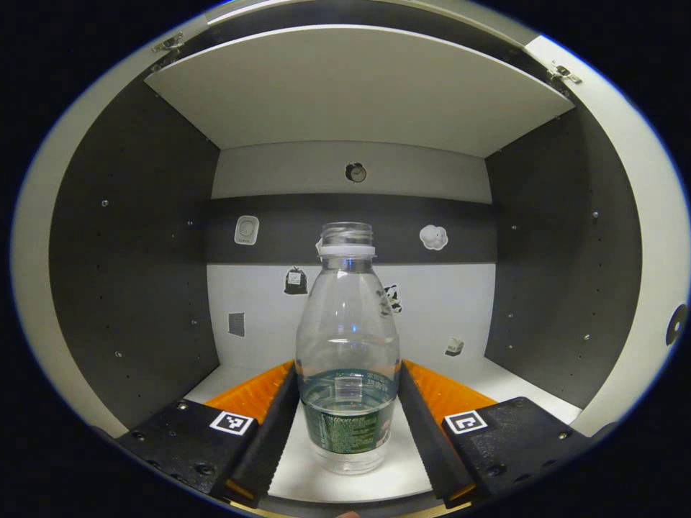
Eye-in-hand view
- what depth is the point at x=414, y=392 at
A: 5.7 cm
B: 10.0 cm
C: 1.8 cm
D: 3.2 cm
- B
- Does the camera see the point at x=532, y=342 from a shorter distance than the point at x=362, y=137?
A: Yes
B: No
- A
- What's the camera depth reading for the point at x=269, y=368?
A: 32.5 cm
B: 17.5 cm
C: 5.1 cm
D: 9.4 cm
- A
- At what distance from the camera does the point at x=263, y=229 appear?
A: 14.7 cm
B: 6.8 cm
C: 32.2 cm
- C
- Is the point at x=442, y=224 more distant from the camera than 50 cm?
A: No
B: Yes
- A
